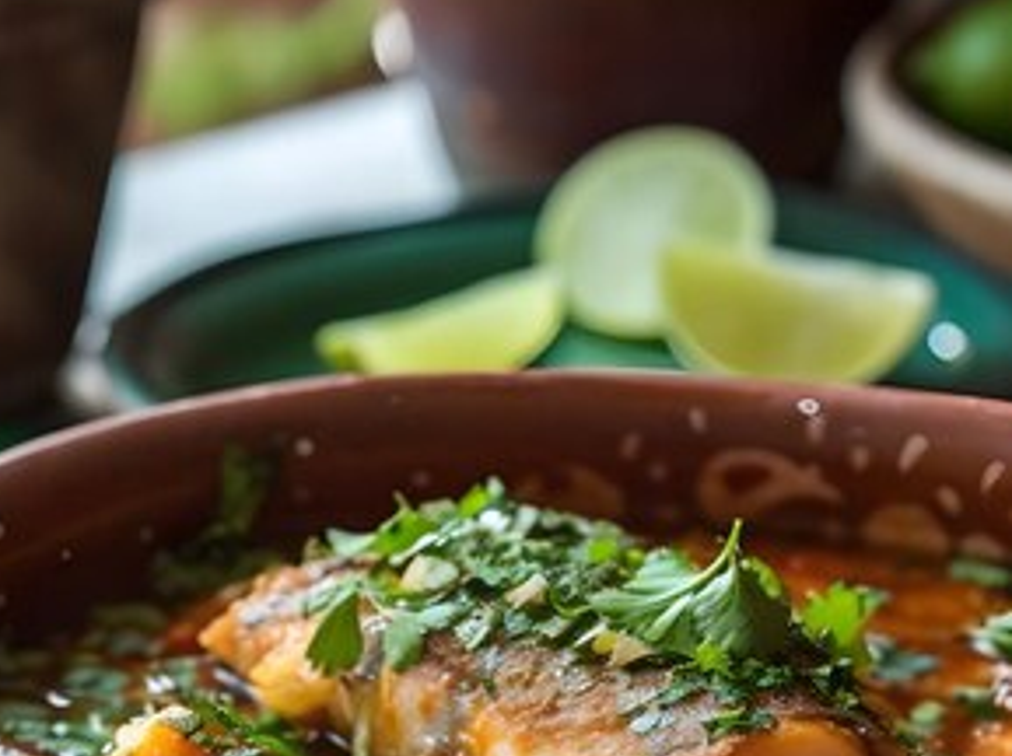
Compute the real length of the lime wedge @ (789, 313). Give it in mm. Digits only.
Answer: 59
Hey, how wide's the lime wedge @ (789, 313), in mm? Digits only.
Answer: 27
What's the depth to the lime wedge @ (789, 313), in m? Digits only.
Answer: 1.131
